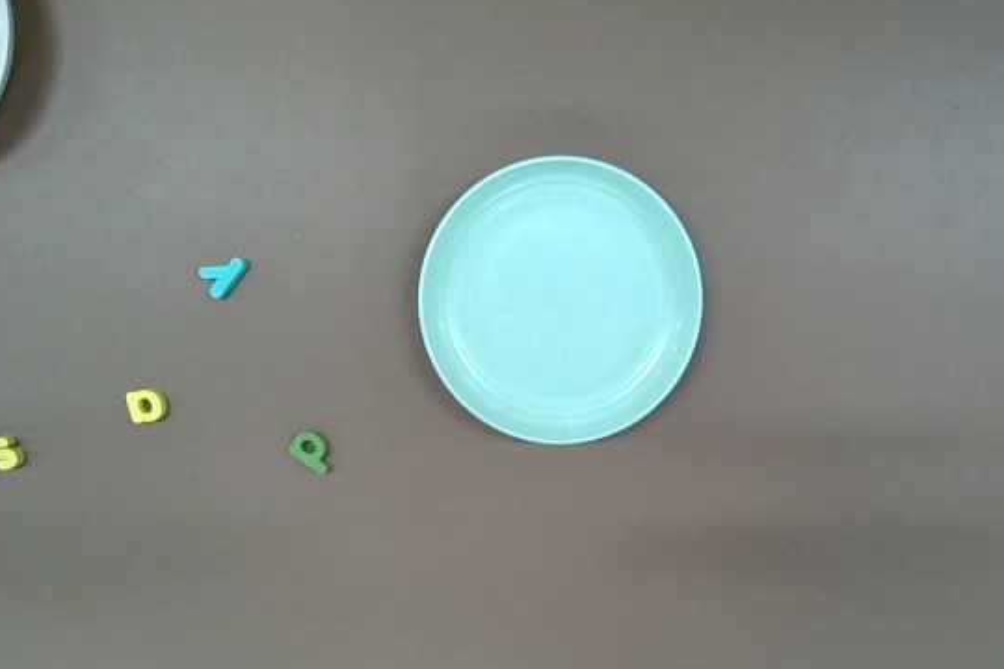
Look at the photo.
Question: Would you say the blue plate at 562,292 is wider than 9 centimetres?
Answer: yes

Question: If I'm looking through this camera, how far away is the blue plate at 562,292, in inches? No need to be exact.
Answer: 21

